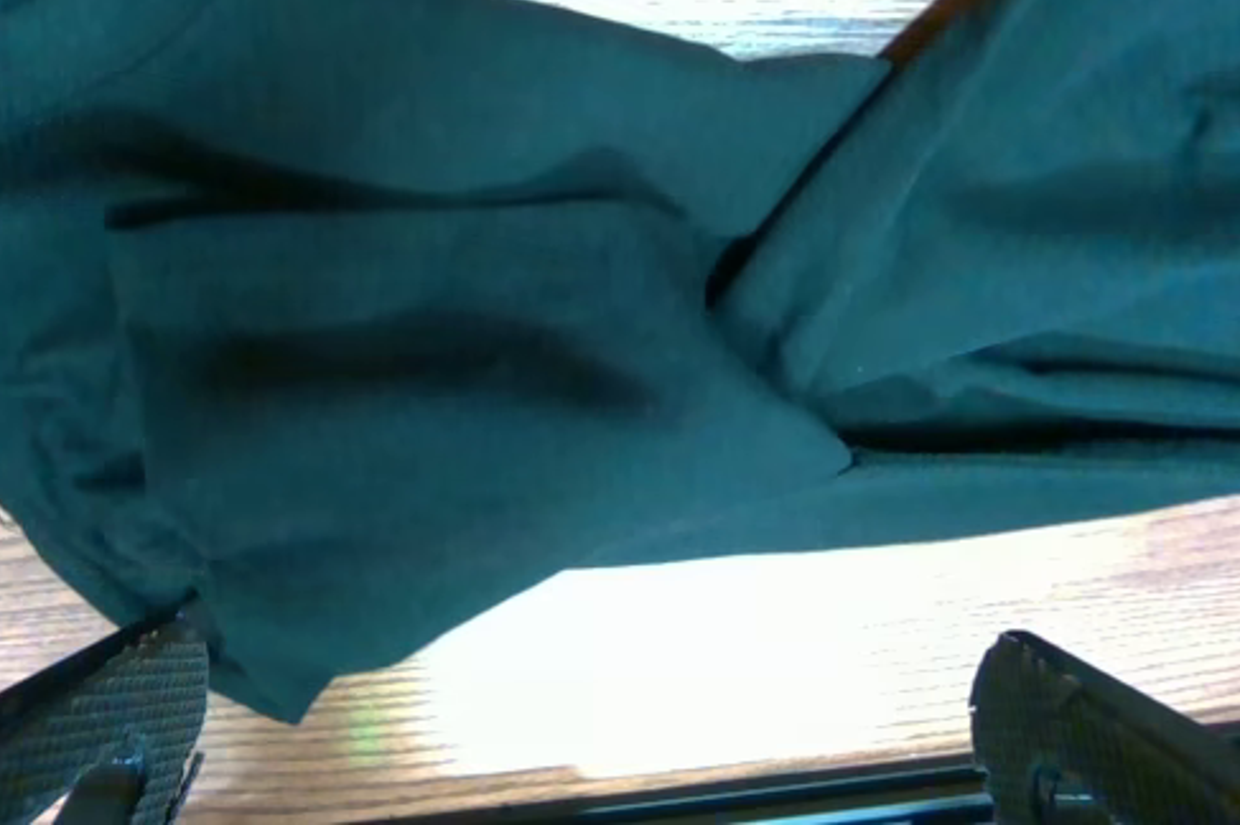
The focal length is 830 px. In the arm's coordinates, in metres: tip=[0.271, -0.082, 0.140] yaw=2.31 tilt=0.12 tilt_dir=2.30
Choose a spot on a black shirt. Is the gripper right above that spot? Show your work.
Black shirt: pixel (546, 367)
Where the gripper would land: (535, 274)
Gap right in the picture ≈ 0.002 m
Gap up in the picture ≈ -0.023 m
Picture right, in the arm's axes = (cos(yaw), sin(yaw)) = (cos(2.31), sin(2.31)) = (-0.674, 0.739)
Picture up, in the arm's axes = (-sin(yaw), cos(yaw)) = (-0.739, -0.674)
Move = gap right × picture right + gap up × picture up = 0.002 × (-0.674, 0.739) + (-0.023) × (-0.739, -0.674) = (0.016, 0.017) m
Target = tip + move = (0.271, -0.082) + (0.016, 0.017) = (0.287, -0.065) m
Length of the move = √(0.016² + 0.017²) = 0.023 m
Lined up (within 0.02 m)? 0.023 ≥ 0.02, so no
